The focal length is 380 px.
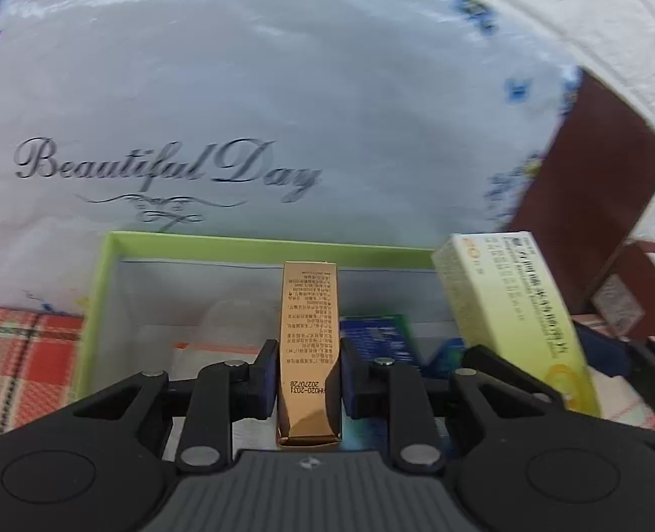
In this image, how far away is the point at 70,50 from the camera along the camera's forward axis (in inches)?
4.65

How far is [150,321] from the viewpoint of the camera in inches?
9.05

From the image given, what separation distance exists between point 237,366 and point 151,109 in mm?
128

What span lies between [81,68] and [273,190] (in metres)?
0.121

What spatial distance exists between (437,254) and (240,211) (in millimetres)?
110

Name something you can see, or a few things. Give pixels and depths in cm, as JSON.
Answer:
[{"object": "slim gold carton", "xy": [308, 343], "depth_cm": 13.4}, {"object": "flowered white bag", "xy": [223, 107], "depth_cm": 16.0}, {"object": "open green box", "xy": [100, 289], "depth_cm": 15.9}]

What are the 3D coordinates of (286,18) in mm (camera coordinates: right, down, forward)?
(-17, -108, 137)

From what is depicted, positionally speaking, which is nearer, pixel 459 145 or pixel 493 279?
pixel 493 279

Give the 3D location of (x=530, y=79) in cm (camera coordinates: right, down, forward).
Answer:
(12.1, -10.8, 17.7)

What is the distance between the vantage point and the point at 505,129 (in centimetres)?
19.9

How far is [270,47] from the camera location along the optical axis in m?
0.145

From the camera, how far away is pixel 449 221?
243mm

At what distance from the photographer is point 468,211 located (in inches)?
9.45

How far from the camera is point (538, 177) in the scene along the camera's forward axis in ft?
0.762

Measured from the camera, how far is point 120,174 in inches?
6.72

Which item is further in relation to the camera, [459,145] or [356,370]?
[459,145]

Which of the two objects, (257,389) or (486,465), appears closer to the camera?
(486,465)

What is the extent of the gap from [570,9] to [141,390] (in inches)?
11.76
